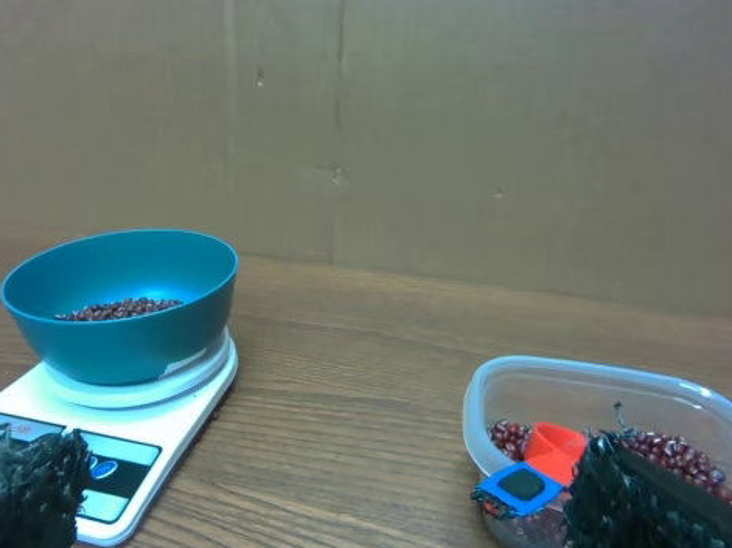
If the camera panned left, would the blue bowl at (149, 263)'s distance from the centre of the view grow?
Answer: no
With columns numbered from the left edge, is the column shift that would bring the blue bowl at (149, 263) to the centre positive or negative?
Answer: positive
